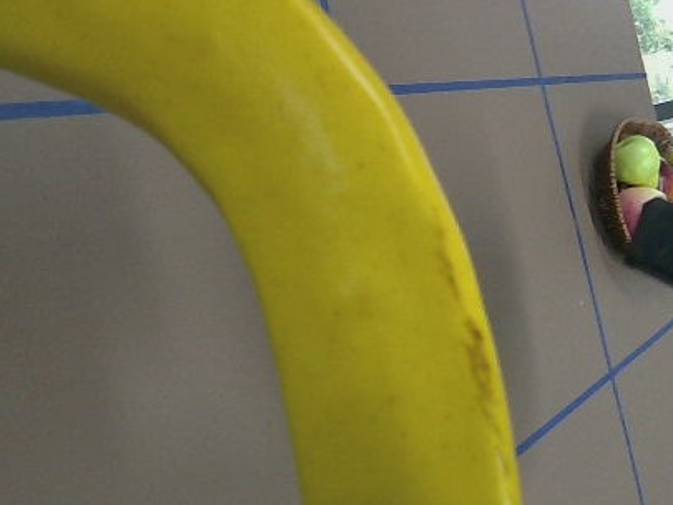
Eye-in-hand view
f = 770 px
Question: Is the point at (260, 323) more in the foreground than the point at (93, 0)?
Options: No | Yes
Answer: No

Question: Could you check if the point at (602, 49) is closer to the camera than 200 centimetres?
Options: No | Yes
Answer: Yes

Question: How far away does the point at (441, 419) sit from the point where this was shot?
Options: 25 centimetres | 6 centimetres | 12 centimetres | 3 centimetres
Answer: 12 centimetres

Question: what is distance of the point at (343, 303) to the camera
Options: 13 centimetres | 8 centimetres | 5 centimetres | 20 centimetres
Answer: 13 centimetres

